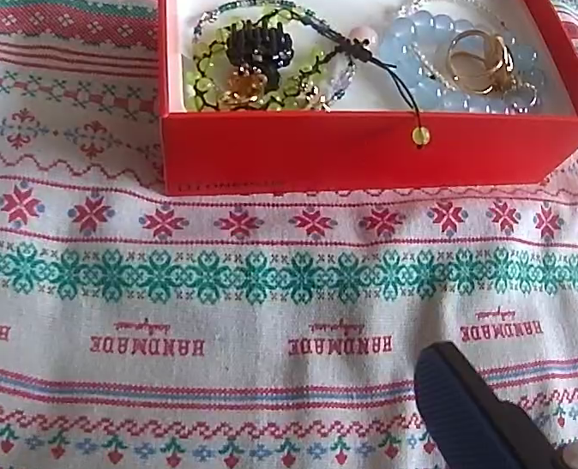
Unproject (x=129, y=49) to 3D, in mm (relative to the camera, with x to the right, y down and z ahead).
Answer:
(-72, -86, 226)

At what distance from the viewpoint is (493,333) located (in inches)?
7.96

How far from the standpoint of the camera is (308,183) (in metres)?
0.208

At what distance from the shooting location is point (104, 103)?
0.693 ft

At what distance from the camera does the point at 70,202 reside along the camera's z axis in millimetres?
190

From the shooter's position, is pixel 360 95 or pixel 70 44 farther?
pixel 70 44

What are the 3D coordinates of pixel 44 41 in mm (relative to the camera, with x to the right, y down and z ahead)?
(-109, -88, 210)

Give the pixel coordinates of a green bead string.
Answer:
(214,63)

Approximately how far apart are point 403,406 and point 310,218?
3.20 inches

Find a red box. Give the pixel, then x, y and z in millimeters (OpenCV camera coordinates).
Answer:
[351,153], at (23, -29, 189)

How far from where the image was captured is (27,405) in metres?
0.160

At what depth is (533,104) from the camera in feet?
0.668

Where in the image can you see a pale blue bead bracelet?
[420, 63]

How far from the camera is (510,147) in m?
0.199

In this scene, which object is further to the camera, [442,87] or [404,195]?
[404,195]

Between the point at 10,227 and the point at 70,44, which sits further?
the point at 70,44

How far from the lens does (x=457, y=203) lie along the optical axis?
0.217 meters

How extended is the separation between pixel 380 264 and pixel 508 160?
0.073 m

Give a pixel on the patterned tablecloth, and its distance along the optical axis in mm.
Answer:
(42, 261), 180 mm

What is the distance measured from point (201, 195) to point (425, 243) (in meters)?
0.092

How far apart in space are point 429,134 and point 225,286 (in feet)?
0.293

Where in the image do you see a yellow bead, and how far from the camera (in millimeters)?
(423,135), 170 millimeters
